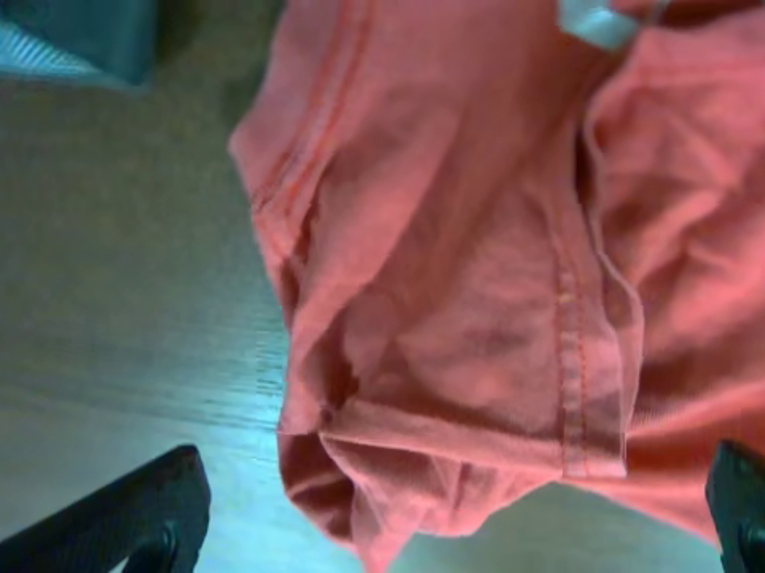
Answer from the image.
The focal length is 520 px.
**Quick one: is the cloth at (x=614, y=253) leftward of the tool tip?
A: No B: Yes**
A

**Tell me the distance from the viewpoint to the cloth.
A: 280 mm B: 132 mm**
B

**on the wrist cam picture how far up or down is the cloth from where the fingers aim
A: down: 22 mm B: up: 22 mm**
B

